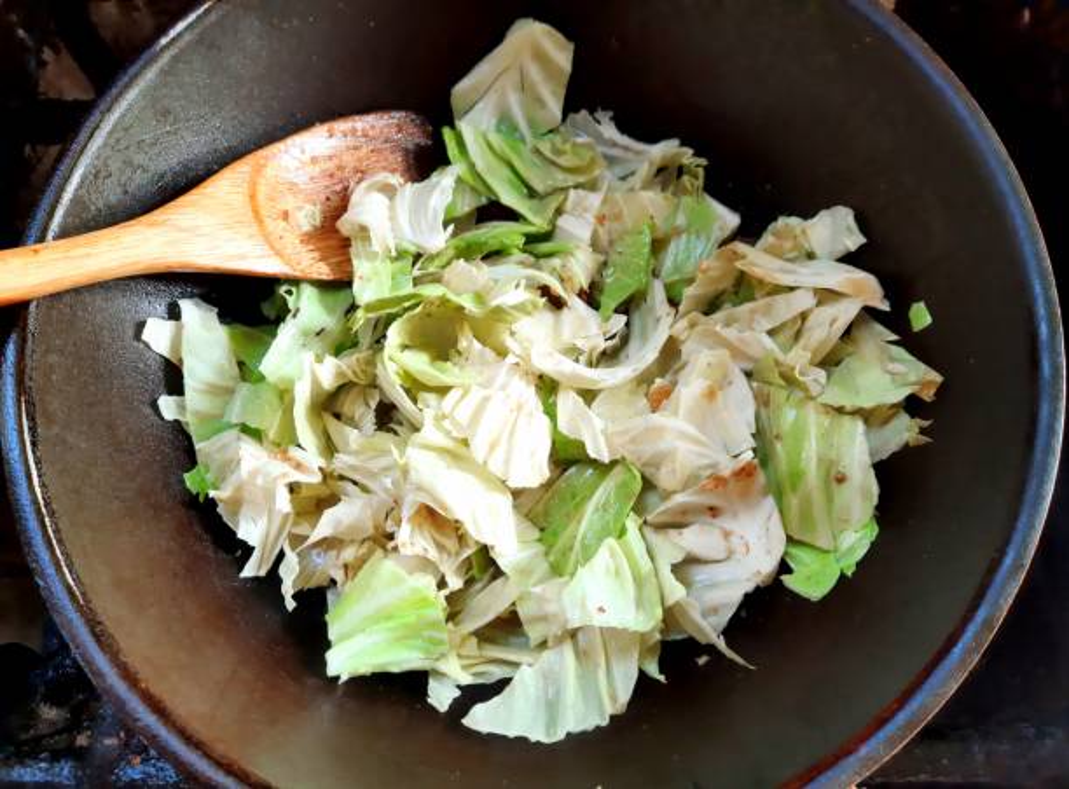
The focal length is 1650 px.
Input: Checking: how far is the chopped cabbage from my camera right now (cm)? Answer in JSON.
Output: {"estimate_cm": 46.4}
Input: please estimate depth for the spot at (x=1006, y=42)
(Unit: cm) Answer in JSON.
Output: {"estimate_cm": 53.5}
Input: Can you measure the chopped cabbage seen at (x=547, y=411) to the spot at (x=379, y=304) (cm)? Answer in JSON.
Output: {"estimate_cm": 5.6}
